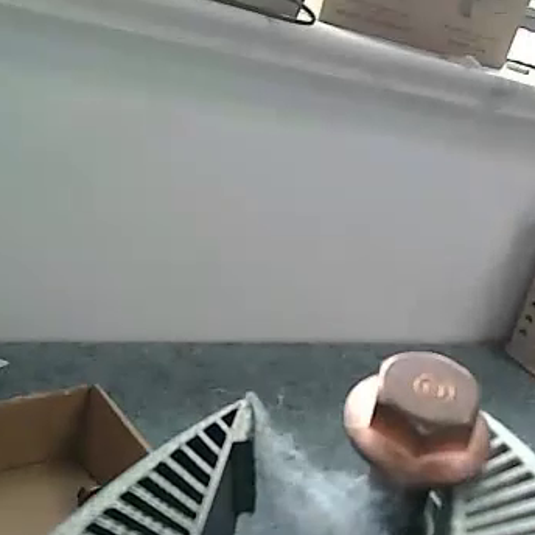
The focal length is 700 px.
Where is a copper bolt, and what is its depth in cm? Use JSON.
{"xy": [419, 408], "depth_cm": 10.7}
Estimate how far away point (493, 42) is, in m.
0.60
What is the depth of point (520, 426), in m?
0.61
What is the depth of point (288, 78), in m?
0.51
